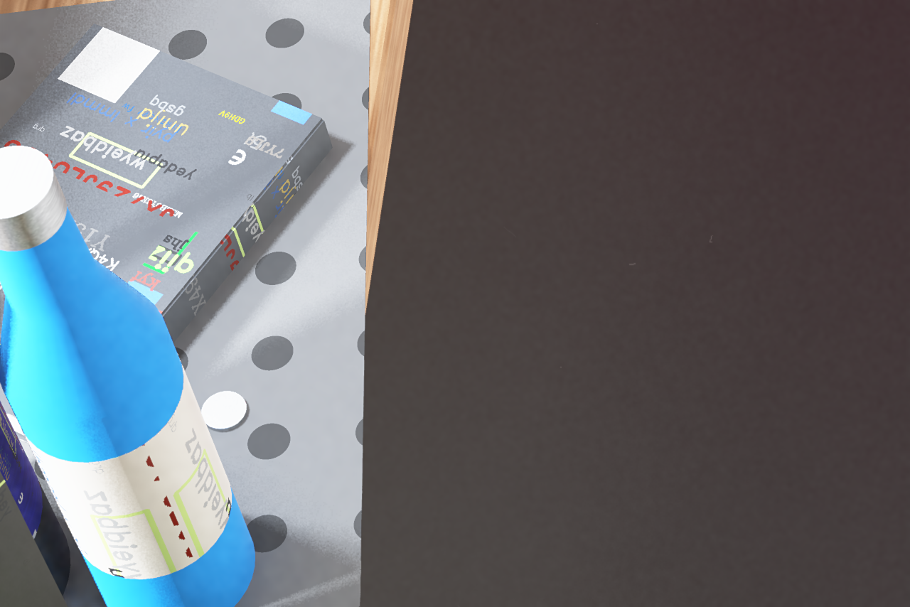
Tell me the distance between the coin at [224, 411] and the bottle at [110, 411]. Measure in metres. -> 0.17 meters
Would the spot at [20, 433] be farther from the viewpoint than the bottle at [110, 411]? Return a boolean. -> true
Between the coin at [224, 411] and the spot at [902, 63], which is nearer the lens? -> the coin at [224, 411]
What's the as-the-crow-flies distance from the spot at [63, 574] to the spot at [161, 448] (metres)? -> 0.12 meters
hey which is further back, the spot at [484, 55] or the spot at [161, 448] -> the spot at [484, 55]
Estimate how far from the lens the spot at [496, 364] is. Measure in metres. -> 2.38 meters
